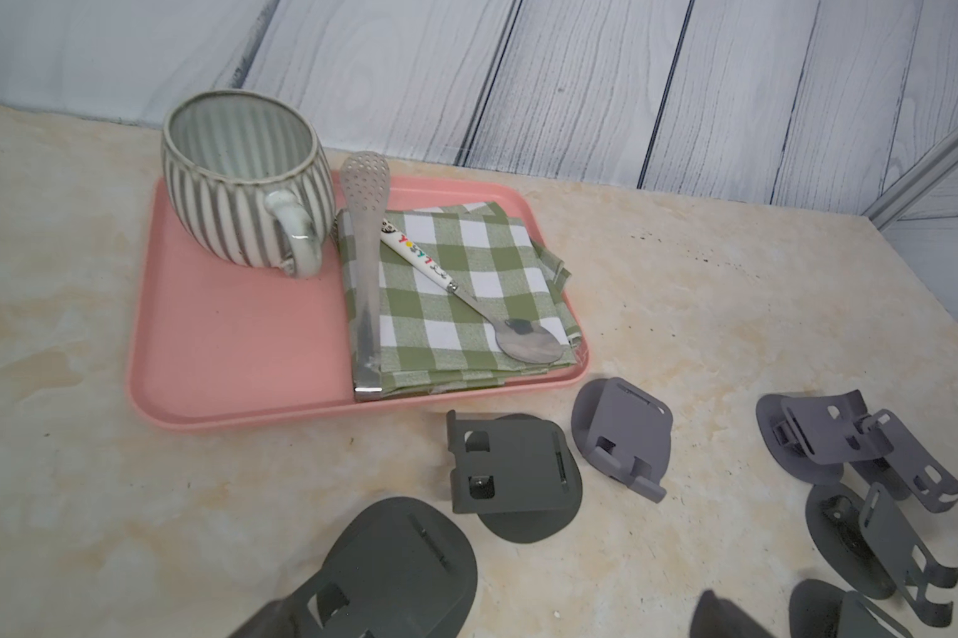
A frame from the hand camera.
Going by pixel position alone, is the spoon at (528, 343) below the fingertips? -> no
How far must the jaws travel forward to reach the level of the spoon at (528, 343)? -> roughly 23.0 centimeters
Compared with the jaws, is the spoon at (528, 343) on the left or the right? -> right
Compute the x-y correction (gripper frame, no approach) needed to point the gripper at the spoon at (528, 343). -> right 3.2 centimeters, down 3.5 centimeters
